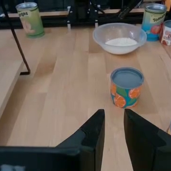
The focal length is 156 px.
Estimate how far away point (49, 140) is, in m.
0.271
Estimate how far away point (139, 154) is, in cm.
7.5
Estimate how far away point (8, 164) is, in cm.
3.6
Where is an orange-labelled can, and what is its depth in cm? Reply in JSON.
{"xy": [126, 86], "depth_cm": 29.2}
